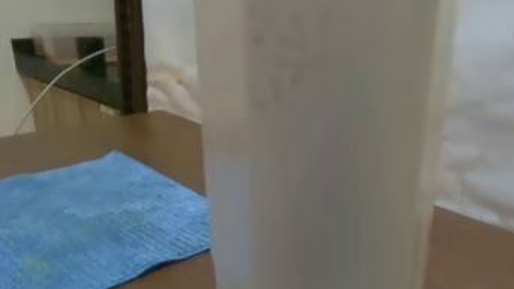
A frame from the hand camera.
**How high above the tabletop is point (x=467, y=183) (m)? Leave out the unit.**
0.035

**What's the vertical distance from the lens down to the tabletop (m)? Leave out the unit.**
0.235

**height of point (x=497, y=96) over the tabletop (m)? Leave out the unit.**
0.133

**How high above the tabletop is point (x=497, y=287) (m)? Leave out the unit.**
0.000

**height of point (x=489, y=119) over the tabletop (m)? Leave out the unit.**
0.109

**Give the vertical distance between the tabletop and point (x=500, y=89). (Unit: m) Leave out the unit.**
0.141

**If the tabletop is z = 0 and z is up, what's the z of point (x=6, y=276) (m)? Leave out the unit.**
0.000

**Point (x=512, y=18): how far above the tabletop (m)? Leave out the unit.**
0.208

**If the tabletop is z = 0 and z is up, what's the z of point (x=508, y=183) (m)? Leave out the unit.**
0.048

